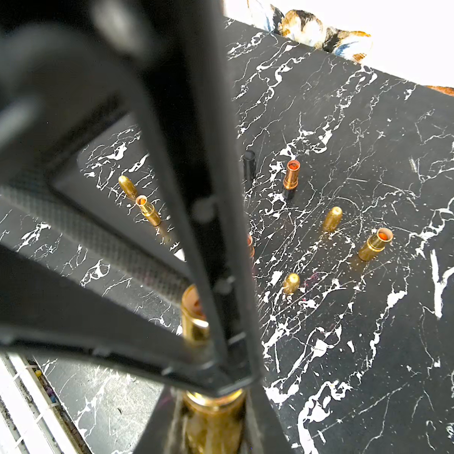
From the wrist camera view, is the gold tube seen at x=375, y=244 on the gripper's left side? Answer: No.
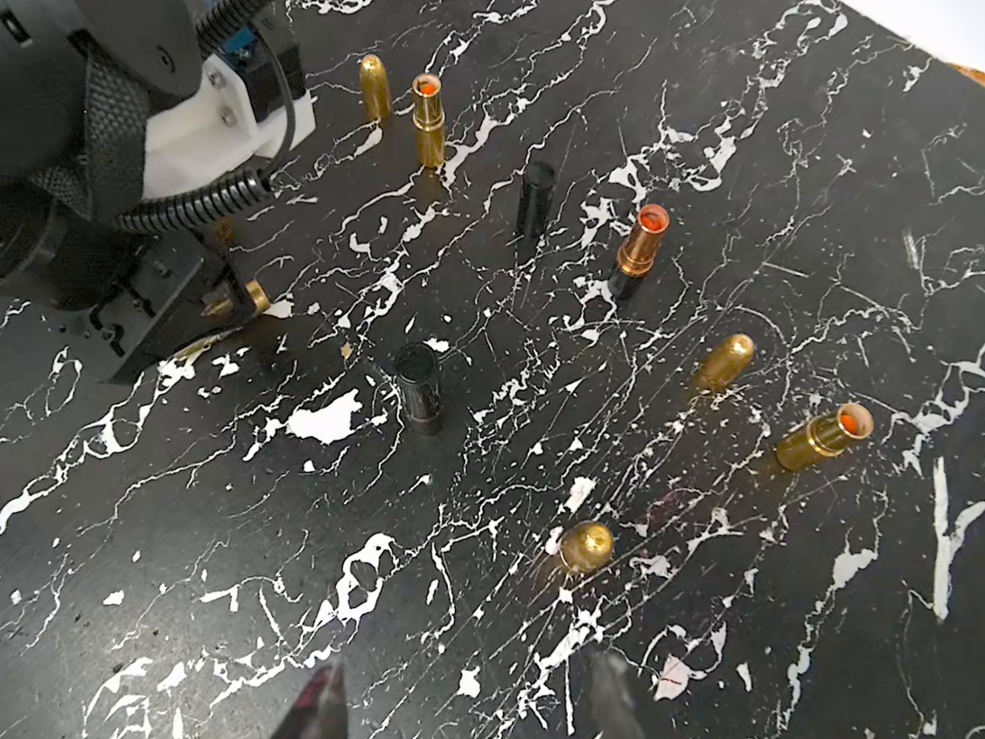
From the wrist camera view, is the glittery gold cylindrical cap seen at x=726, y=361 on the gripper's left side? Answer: No.
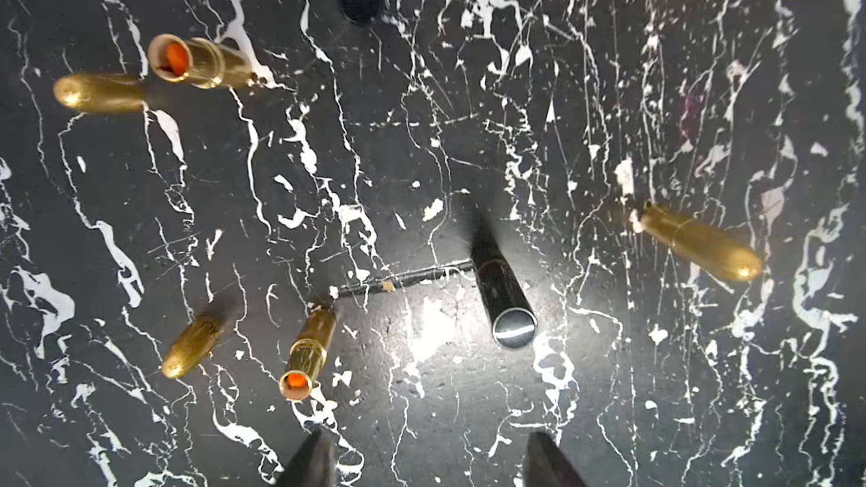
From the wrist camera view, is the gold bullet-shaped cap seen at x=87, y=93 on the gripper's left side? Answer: Yes.
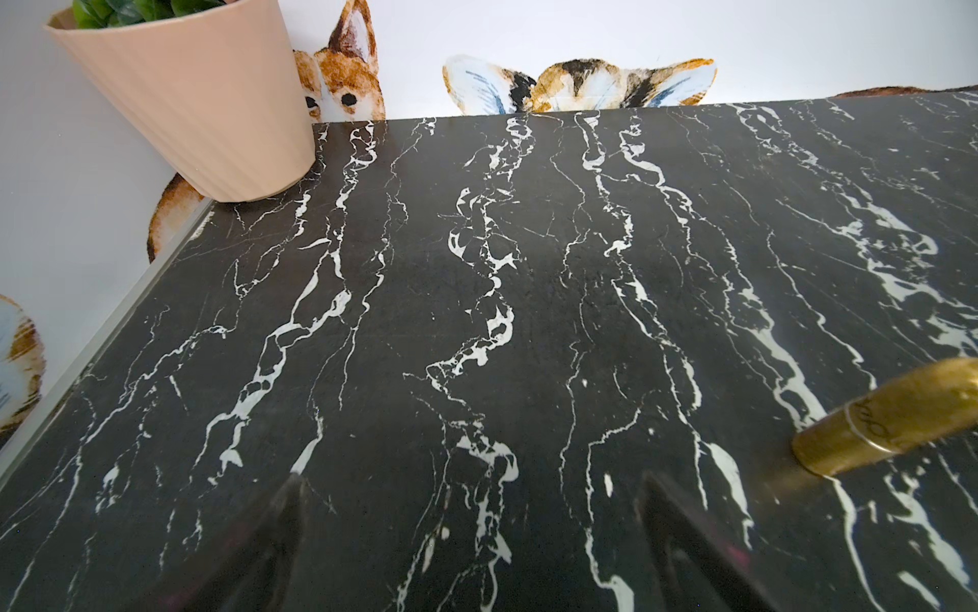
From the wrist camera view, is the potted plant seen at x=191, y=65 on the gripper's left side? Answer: Yes.
